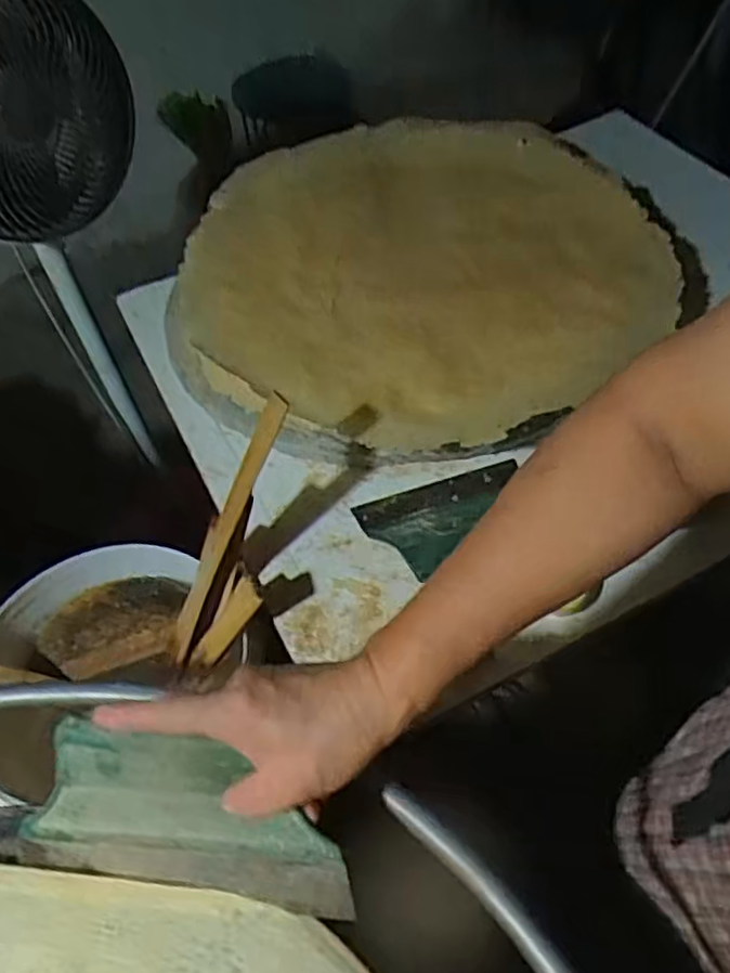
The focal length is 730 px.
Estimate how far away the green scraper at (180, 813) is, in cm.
41.2
